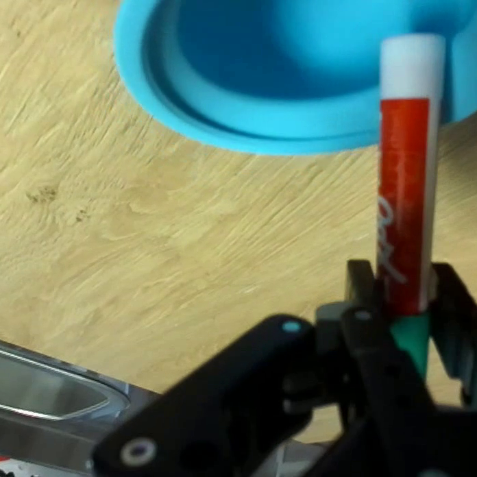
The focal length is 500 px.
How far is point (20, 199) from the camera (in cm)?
32.3
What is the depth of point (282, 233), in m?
0.321
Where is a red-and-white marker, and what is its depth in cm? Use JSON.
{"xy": [412, 53], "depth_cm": 13.4}
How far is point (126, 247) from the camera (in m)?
0.357
